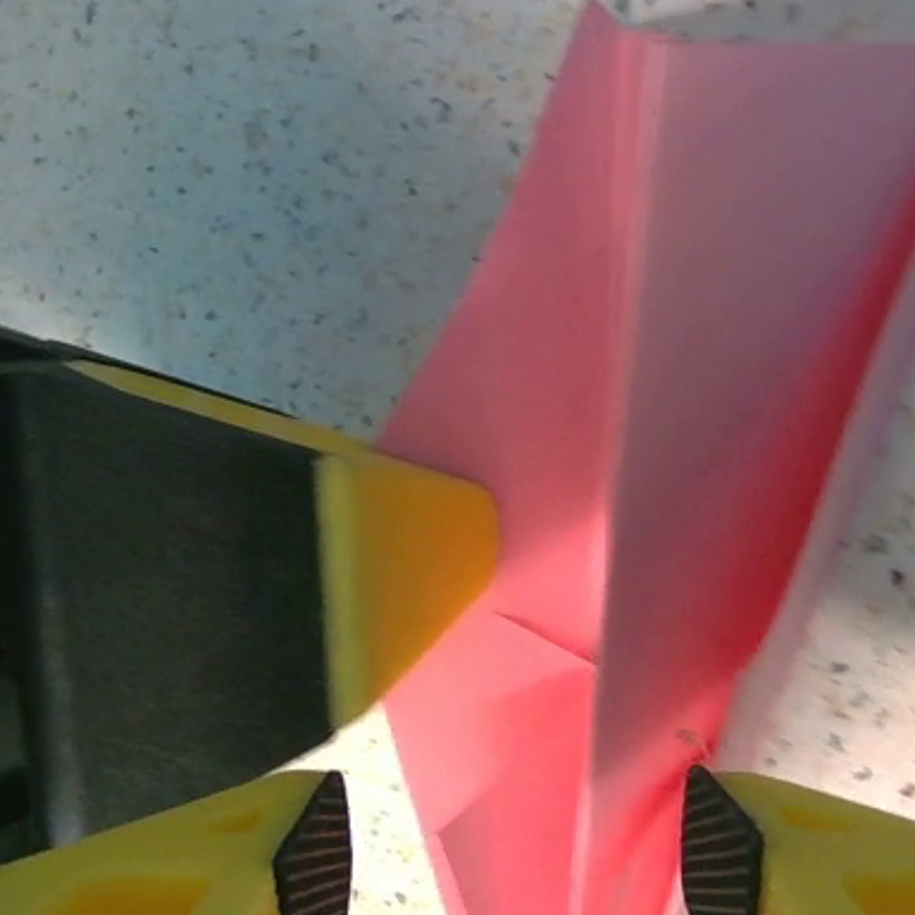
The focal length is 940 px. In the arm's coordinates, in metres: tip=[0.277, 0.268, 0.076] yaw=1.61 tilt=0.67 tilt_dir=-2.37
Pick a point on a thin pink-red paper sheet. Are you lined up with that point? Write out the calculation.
Thin pink-red paper sheet: pixel (668, 368)
Where the gripper would land if it went straight down: (693, 698)
Gap right in the picture ≈ -0.001 m
Gap up in the picture ≈ 0.051 m
Picture right, in the arm's axes = (cos(yaw), sin(yaw)) = (cos(1.61), sin(1.61)) = (-0.039, 0.999)
Picture up, in the arm's axes = (-sin(yaw), cos(yaw)) = (-0.999, -0.039)
Move = gap right × picture right + gap up × picture up = -0.001 × (-0.039, 0.999) + 0.051 × (-0.999, -0.039) = (-0.051, -0.003) m
Target = tip + move = (0.277, 0.268) + (-0.051, -0.003) = (0.226, 0.265) m
Distance to move = √((-0.051)² + (-0.003)²) = 0.051 m
Lined up (within 0.02 m)? 0.051 ≥ 0.02, so no
